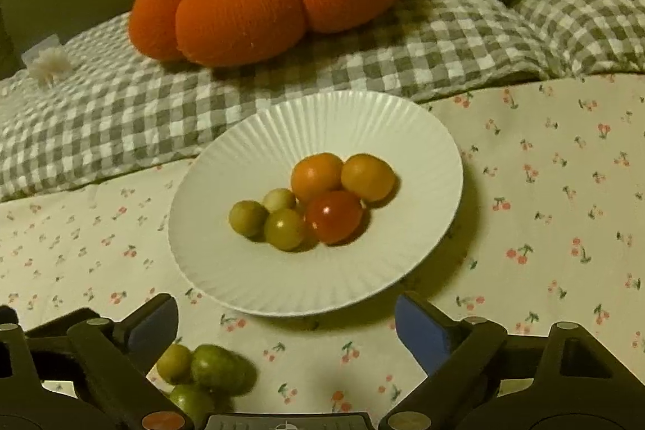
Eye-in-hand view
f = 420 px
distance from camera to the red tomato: 27 centimetres.
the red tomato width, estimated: 4 centimetres.
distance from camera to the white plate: 26 centimetres.
